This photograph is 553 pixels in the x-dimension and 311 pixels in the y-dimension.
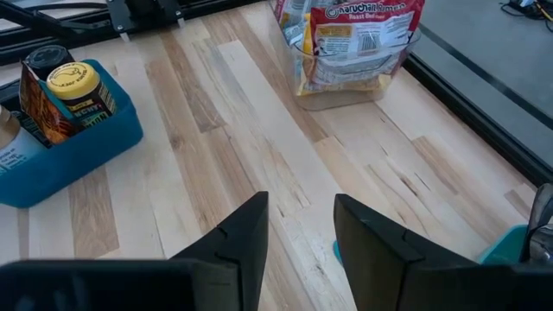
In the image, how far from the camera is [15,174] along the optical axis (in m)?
0.29

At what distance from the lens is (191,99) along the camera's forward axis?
43.7 centimetres

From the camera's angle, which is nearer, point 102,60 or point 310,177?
point 310,177

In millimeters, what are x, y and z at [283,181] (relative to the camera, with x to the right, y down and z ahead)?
(9, 32, 359)

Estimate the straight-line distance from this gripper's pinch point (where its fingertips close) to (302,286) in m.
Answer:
0.22

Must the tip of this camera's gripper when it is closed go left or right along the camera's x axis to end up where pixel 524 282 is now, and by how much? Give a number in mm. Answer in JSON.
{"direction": "right", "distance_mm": 21}

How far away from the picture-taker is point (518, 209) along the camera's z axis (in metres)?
0.34

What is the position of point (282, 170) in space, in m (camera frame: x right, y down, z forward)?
(0.007, 0.018, 0.368)

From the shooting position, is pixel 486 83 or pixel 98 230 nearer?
pixel 98 230

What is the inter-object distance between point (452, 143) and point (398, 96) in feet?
0.35

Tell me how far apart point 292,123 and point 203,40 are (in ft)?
0.85

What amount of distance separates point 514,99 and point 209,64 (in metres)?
2.00

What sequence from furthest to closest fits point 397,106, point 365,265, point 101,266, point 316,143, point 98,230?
point 397,106 → point 316,143 → point 98,230 → point 365,265 → point 101,266

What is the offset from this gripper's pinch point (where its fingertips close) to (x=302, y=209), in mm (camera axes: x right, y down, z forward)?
(21, 45, 229)

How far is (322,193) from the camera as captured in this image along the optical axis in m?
0.35

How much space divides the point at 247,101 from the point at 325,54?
14.5 centimetres

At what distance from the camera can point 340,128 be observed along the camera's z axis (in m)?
0.41

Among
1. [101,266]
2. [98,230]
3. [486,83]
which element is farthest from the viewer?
[486,83]

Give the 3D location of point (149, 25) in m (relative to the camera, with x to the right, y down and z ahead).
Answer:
(-0.236, -0.243, 0.515)

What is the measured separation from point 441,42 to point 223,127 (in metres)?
2.23

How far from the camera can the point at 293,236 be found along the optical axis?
0.32 m

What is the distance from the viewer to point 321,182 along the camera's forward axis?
359 millimetres

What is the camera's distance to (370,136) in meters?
0.40

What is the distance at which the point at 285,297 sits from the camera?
0.933ft

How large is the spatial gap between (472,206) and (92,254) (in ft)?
1.46

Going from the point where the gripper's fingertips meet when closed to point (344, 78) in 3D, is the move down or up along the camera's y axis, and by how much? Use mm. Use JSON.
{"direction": "up", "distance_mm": 123}

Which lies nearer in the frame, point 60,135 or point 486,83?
point 60,135
